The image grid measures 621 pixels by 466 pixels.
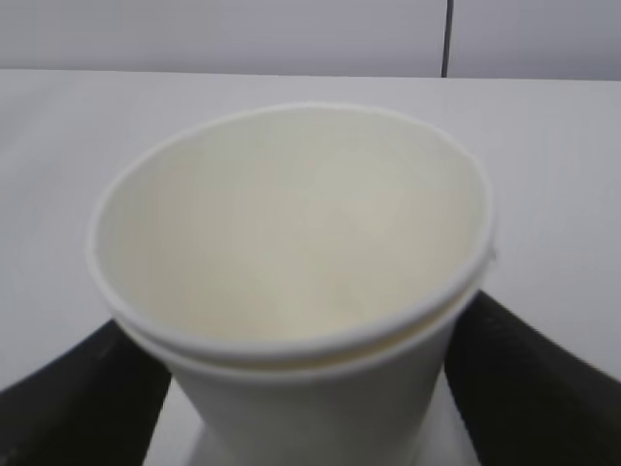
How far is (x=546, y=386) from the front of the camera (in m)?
0.077

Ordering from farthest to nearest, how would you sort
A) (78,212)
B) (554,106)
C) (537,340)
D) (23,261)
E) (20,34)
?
(20,34)
(554,106)
(78,212)
(23,261)
(537,340)

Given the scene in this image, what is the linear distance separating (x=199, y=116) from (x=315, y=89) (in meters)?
0.083

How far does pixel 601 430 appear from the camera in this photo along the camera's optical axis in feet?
0.209

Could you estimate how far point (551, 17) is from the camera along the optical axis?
30.3 cm

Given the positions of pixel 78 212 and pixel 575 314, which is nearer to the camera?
pixel 575 314

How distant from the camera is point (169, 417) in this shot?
6.01 inches

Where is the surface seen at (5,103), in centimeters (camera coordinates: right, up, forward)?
(-23.5, 8.6, 36.7)

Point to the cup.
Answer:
(295, 319)

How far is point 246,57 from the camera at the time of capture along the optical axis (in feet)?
1.225

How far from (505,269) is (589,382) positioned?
11.5cm

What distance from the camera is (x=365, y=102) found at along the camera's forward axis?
0.313 meters

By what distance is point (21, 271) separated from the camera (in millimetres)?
214

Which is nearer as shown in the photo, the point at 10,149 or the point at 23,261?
the point at 23,261

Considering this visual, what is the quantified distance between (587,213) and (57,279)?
0.232m

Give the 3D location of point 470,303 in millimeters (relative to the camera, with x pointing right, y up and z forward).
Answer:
(35, -20, 107)

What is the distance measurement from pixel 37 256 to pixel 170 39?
8.89 inches

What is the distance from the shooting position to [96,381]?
80 millimetres
